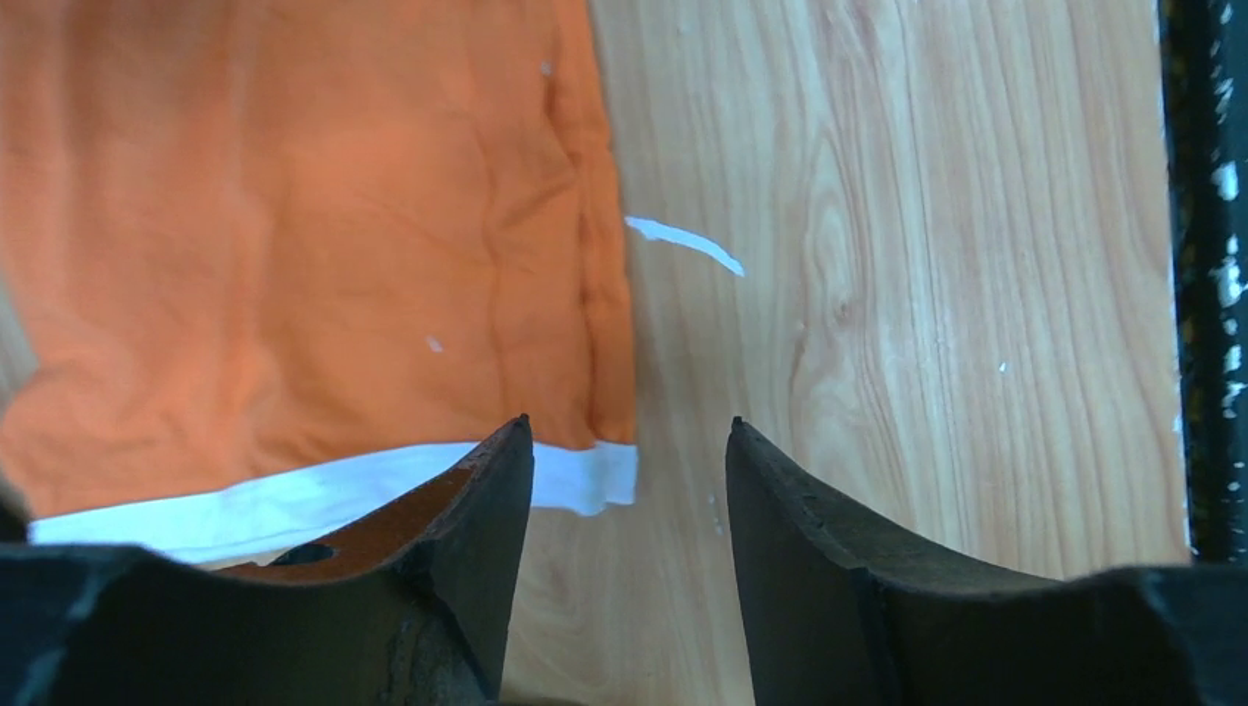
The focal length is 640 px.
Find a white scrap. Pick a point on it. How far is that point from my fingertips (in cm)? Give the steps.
Where the fingertips would meet: at (629, 433), depth ≈ 14.9 cm
White scrap: at (686, 243), depth ≈ 16.7 cm
Forward = object depth - fingertip depth = 16.7 - 14.9 = 1.8 cm
Right of the fingertips ≈ 1.5 cm
Down from the fingertips ≈ -4.8 cm
Total distance = √(forward² + right² + down²) = √(1.8² + 1.5² + (-4.8)²) = 5.3 cm
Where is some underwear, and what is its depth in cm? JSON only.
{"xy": [295, 250], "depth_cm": 18.0}
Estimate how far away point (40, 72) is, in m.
0.191
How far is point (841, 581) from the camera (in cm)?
6.8
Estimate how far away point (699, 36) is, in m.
0.155
